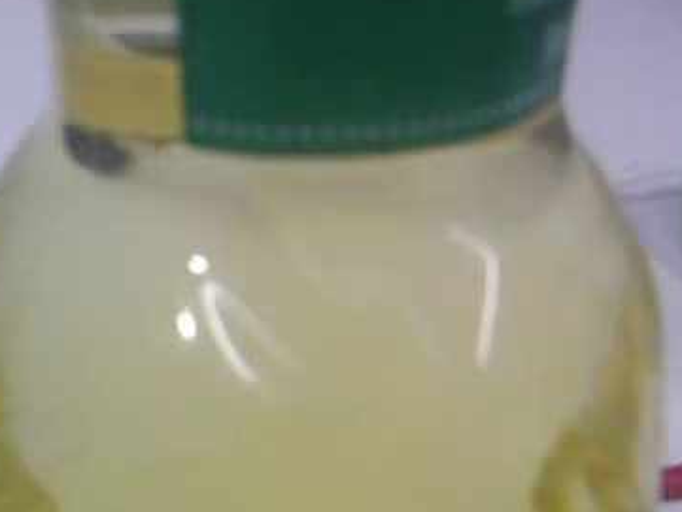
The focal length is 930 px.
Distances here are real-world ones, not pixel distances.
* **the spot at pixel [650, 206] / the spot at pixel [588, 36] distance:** 334mm.
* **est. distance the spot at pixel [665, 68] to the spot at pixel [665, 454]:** 511mm.
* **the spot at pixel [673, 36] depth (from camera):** 922mm.
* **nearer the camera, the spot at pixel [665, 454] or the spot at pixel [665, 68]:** The spot at pixel [665, 454].
